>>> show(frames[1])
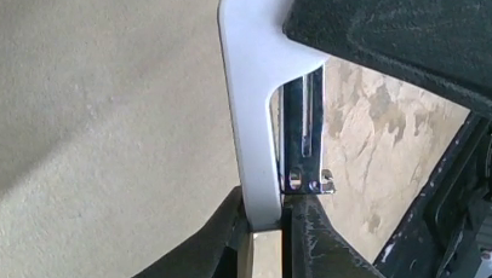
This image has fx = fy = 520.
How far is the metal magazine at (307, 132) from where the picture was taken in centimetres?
11.9 centimetres

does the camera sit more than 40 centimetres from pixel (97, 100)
nope

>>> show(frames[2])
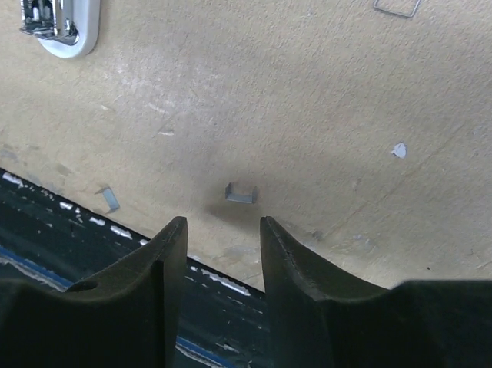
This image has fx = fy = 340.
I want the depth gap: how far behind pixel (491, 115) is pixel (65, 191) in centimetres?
6.3 centimetres

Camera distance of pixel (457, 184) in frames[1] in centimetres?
38.3 centimetres

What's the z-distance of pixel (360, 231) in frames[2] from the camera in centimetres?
14.9 centimetres

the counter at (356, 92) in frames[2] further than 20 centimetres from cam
nope

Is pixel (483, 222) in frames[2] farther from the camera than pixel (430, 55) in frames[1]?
yep

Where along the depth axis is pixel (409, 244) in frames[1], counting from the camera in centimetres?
35.7 centimetres

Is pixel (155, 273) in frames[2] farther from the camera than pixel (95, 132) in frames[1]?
nope

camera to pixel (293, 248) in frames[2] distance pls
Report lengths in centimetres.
10.4 centimetres

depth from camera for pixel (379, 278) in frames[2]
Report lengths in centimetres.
15.8 centimetres

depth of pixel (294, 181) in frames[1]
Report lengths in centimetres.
12.5 centimetres

